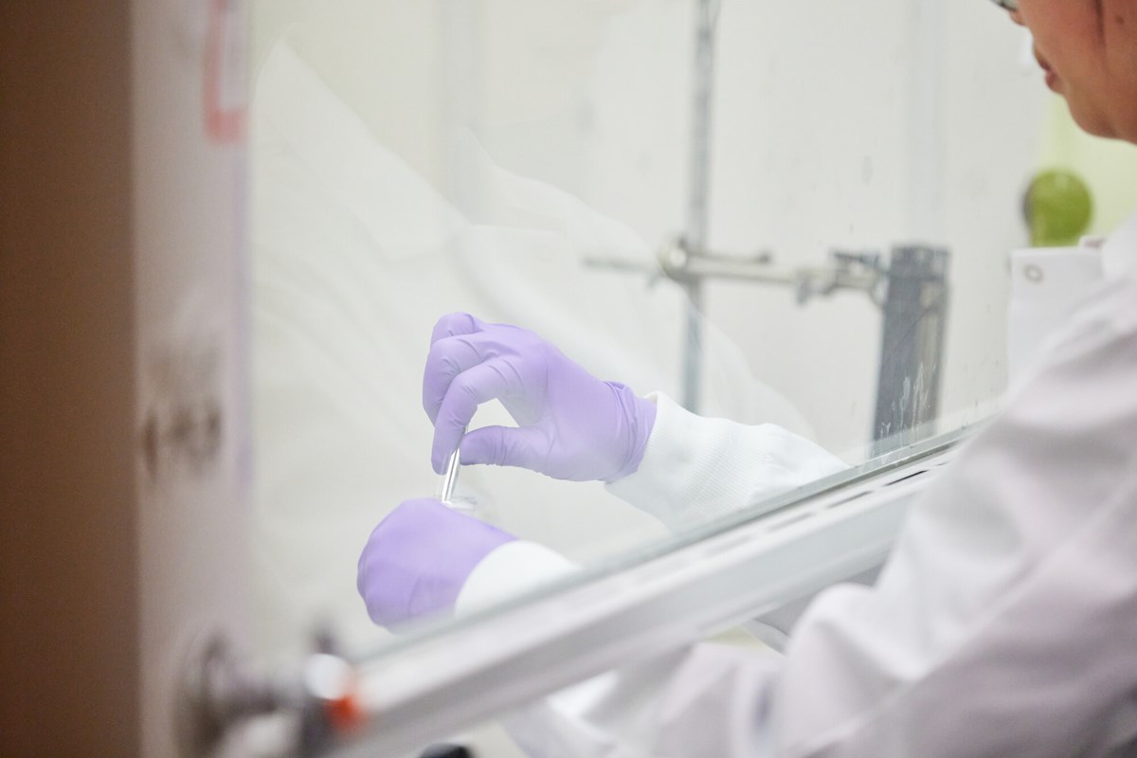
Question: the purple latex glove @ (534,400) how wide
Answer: 8.6 centimeters

